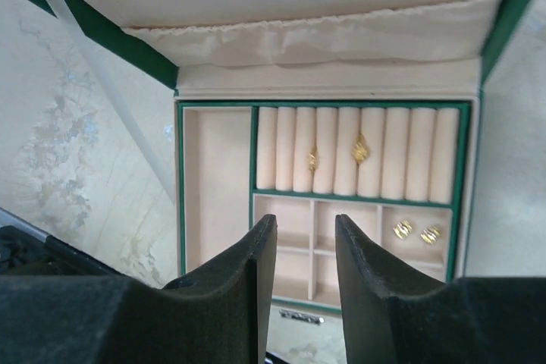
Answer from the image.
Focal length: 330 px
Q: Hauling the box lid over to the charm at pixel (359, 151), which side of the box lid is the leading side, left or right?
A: Right.
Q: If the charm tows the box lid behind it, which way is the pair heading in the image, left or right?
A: Right.
